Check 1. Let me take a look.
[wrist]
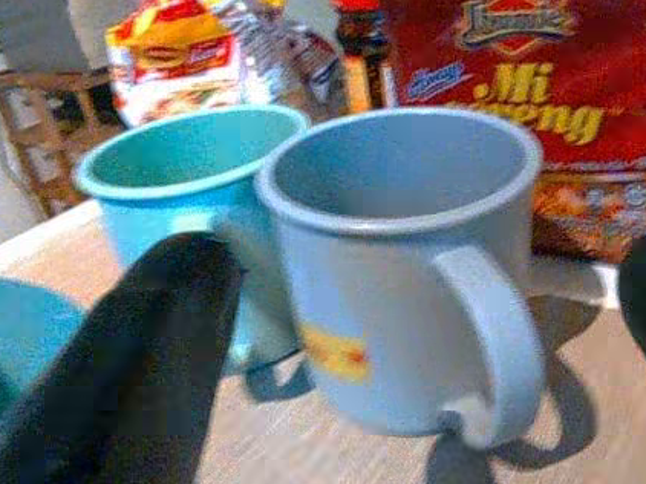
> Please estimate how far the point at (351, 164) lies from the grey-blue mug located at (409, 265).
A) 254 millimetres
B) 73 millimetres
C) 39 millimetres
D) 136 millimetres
B)
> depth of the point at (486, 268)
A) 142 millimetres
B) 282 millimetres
A)
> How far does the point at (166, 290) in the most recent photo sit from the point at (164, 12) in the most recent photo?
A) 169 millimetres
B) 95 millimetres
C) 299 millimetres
C)
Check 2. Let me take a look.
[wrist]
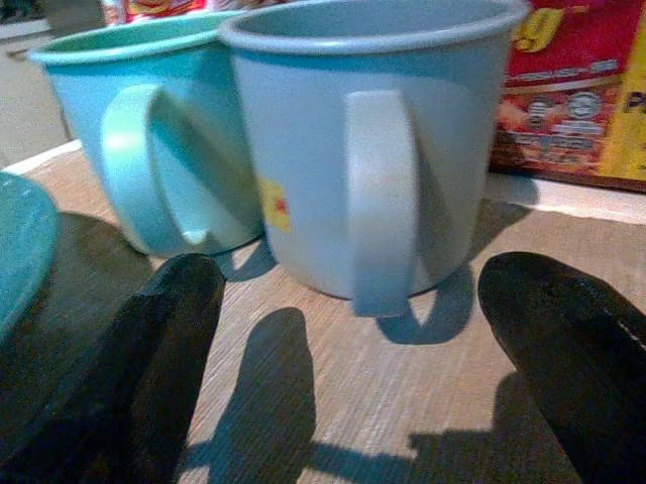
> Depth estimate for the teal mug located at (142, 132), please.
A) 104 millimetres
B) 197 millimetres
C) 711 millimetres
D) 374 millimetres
A)
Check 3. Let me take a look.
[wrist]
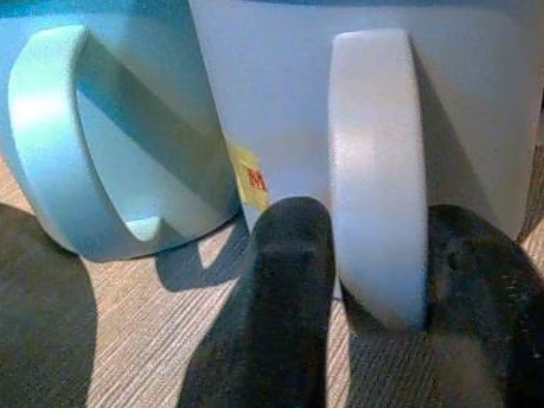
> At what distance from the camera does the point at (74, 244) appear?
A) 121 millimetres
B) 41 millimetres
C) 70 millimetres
A)
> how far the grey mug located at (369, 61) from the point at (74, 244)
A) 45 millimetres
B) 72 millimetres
B)
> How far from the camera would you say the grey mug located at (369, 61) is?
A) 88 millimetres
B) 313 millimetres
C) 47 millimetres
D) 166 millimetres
A)
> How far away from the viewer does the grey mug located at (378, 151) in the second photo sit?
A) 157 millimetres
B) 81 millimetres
B)
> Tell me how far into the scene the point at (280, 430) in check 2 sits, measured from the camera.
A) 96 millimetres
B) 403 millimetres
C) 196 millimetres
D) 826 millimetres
A)
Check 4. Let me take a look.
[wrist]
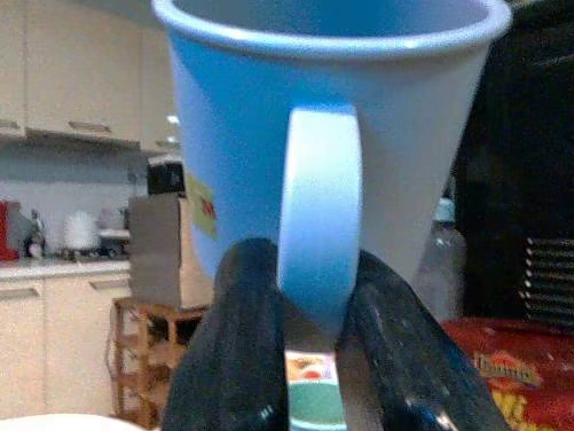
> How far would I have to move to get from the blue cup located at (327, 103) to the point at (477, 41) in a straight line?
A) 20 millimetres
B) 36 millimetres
B)
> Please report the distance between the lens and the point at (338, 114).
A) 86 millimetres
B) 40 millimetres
A)
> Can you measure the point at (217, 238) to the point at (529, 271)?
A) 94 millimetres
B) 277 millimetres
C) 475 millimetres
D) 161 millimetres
C)
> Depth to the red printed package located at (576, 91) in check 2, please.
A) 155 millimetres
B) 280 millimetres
A)
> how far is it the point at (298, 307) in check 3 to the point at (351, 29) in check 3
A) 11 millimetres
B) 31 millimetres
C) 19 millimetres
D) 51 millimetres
D)
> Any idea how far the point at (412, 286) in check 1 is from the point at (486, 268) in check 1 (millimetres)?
20 millimetres.
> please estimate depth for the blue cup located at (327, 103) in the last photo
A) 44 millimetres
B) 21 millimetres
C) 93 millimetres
C)
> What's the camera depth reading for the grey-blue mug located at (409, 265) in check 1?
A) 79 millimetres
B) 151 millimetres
B)
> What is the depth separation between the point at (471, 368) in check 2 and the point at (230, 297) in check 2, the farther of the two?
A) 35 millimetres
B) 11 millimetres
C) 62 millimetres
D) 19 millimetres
A)
